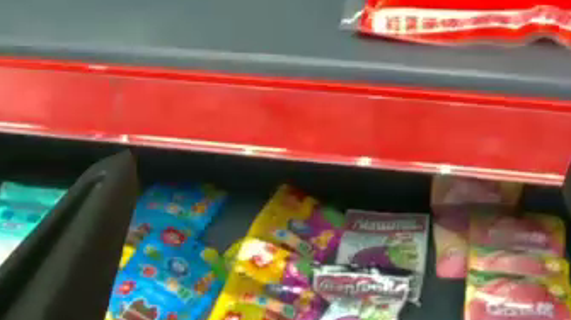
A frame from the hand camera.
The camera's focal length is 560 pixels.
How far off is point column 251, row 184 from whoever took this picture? 0.750 metres.
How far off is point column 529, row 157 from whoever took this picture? 0.263 metres.
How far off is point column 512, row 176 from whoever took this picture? 0.268 metres.
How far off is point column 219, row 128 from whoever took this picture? 0.292 metres.
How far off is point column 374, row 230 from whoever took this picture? 0.689 metres.
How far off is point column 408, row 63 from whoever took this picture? 0.271 metres.
